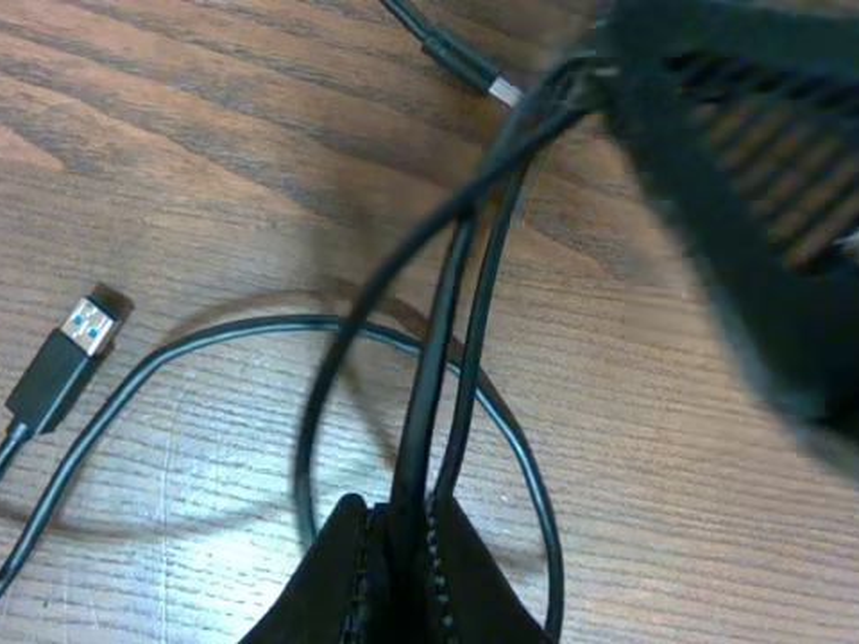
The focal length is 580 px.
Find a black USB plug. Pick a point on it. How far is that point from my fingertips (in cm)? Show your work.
Where the fingertips would meet: at (394, 528), depth ≈ 9.5 cm
Black USB plug: at (70, 355), depth ≈ 16.6 cm
Ahead = object depth − fingertip depth = 16.6 − 9.5 = 7.1 cm
Right of the fingertips ≈ -9.4 cm
Down from the fingertips ≈ -2.4 cm
Distance = √(ahead² + right² + down²) = √(7.1² + (-9.4)² + (-2.4)²) = 12.0 cm
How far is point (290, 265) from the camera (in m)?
0.171
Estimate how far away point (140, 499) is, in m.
0.174
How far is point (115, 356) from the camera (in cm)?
17.0
